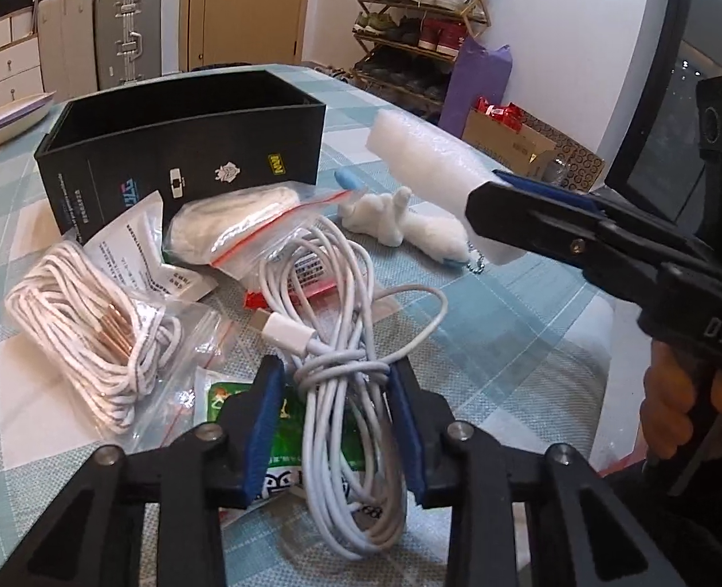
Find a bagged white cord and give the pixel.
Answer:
[93,333]

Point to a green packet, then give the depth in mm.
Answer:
(293, 437), 112 mm

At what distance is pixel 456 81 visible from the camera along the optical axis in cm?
118.8

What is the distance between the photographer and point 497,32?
1153 mm

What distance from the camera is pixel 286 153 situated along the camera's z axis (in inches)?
8.11

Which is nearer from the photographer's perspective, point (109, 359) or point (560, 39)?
point (109, 359)

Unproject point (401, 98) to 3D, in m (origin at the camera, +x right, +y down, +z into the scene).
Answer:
(0.219, -0.979, 1.577)

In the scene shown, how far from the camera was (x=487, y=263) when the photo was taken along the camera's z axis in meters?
0.235

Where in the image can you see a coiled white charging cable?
(350, 351)

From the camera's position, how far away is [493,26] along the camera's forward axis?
1.148m

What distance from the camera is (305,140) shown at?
0.207m

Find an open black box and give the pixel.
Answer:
[183, 144]

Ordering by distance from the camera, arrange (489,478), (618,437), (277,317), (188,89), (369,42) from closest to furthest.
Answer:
(489,478), (277,317), (618,437), (188,89), (369,42)

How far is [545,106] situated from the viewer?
1176 mm

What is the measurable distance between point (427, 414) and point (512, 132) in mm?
1232

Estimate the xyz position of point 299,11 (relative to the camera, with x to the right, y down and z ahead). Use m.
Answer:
(-0.408, -2.041, 1.926)

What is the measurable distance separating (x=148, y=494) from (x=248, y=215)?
11.6 cm

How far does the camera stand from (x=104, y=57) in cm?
106.3

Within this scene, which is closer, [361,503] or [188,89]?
[361,503]

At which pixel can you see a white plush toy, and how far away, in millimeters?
(407,224), 218 millimeters

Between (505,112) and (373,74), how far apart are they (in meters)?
0.779

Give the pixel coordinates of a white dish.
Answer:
(3, 124)

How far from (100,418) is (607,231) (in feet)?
0.619
